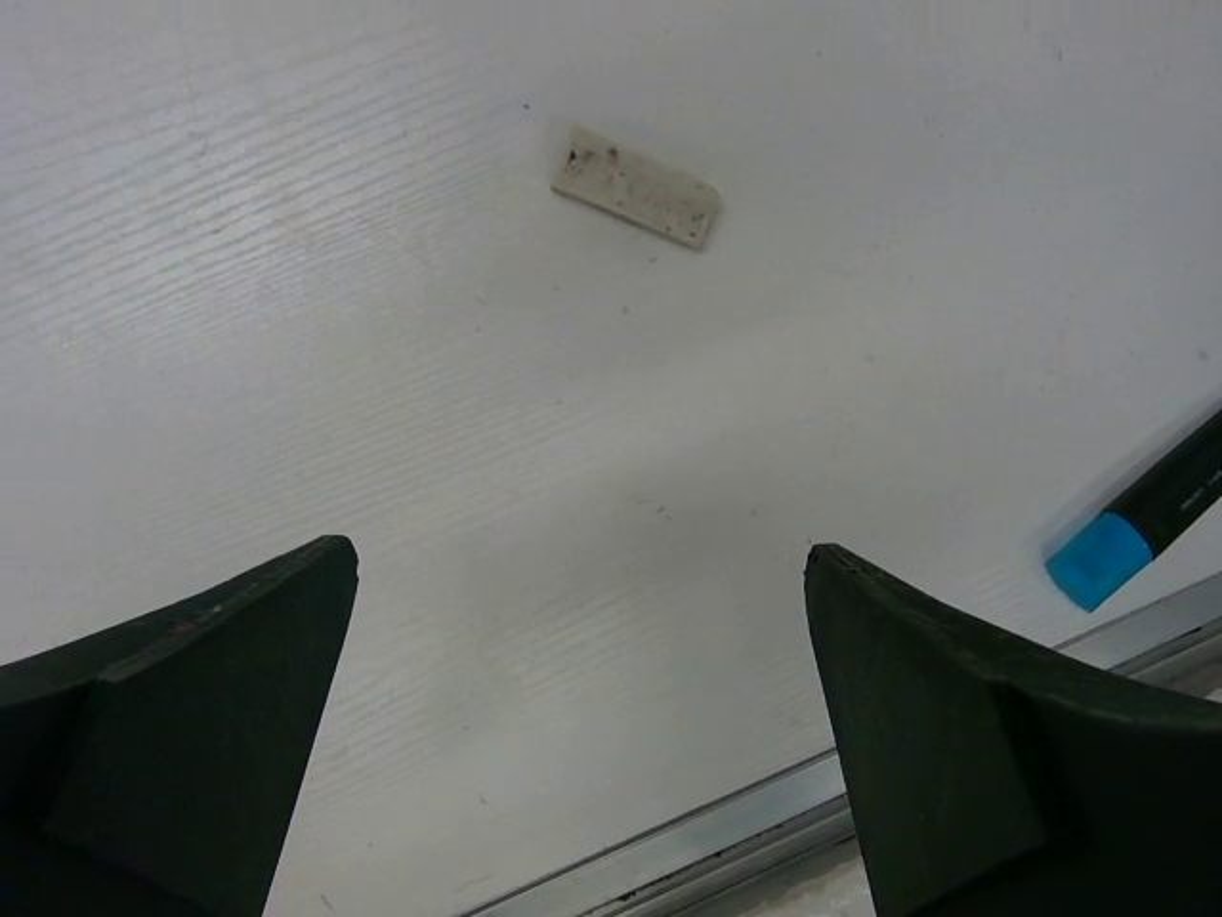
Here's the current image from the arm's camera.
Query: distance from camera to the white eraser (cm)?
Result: 24.7 cm
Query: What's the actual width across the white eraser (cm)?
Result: 2.1 cm
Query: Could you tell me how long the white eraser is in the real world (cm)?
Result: 5.2 cm
